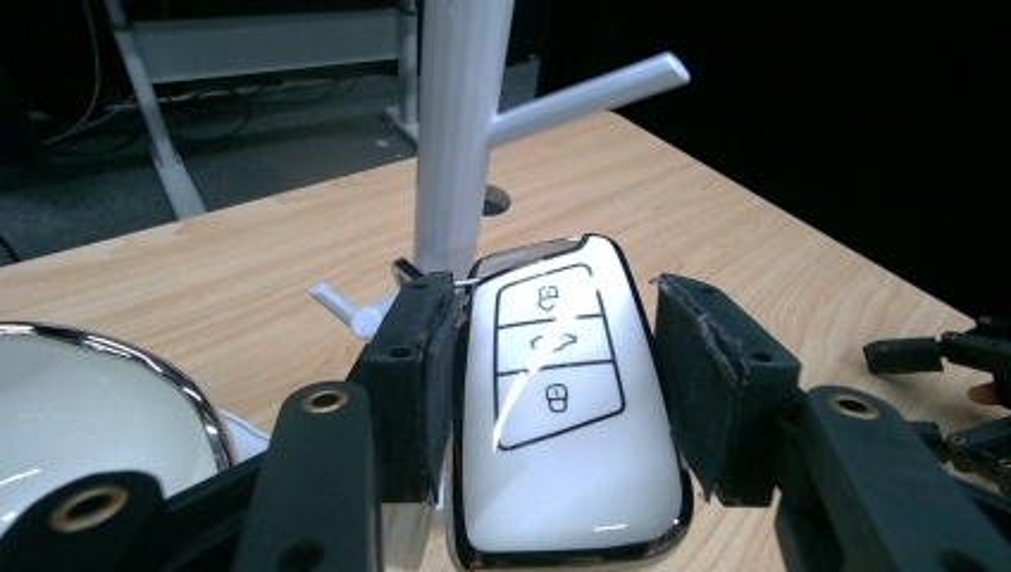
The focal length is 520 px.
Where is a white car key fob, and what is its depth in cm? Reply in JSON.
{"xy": [571, 494], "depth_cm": 8.1}
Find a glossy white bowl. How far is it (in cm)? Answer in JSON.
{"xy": [106, 411], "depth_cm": 19.4}
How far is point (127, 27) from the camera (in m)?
1.220
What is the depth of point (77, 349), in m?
0.177
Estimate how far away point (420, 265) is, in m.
0.158
